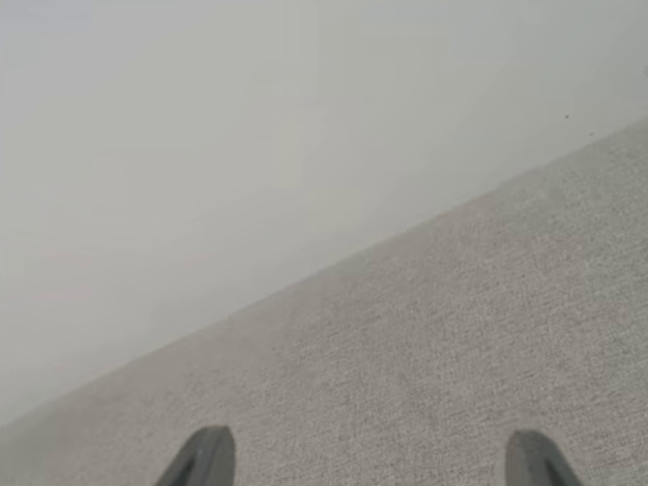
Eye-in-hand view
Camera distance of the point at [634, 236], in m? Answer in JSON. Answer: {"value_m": 0.294}
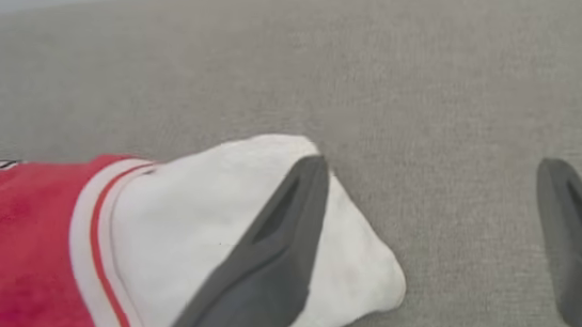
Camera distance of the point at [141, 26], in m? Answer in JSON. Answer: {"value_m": 0.418}
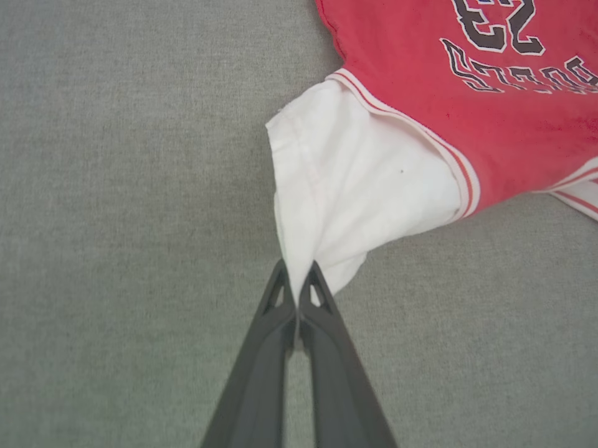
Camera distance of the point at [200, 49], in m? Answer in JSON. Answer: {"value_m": 0.216}
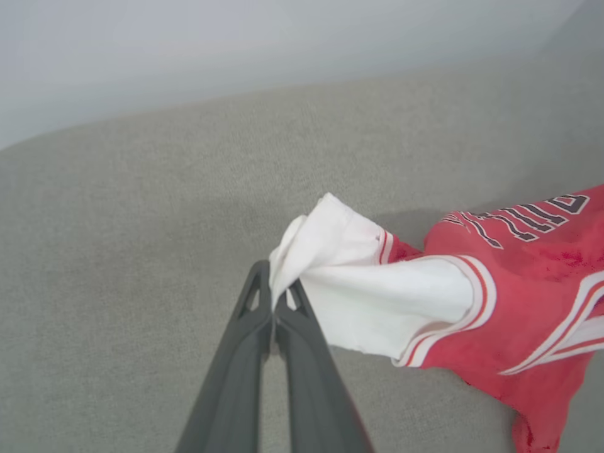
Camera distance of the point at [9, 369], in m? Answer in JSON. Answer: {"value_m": 0.248}
